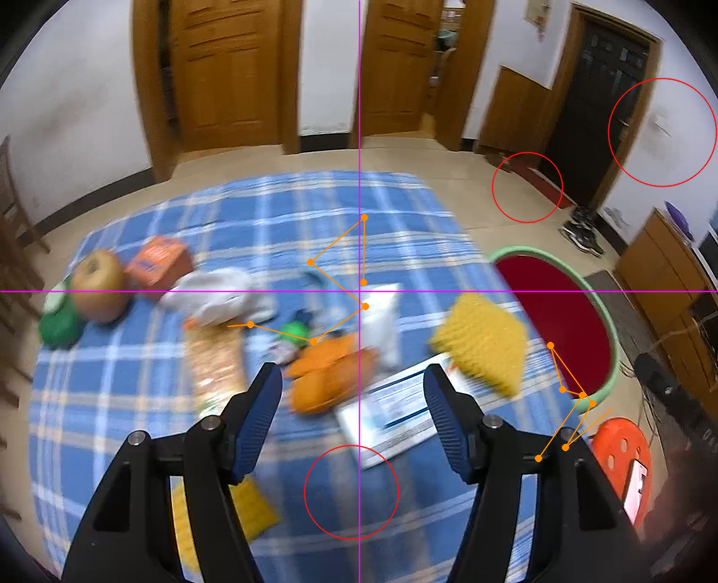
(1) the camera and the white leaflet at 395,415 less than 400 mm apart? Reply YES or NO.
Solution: YES
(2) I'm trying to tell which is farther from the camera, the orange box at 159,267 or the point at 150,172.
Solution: the point at 150,172
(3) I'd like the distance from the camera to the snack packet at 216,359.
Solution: 171 mm
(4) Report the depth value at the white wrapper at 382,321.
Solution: 197 mm
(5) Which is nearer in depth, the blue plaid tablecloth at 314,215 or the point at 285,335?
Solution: the point at 285,335
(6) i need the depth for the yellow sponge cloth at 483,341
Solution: 202 mm
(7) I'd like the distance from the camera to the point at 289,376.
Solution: 188 mm
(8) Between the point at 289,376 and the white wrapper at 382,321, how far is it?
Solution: 78 mm
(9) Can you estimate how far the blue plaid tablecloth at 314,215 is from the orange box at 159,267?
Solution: 179 mm
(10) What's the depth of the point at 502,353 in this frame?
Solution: 198 mm
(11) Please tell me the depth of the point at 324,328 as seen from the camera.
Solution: 218 mm
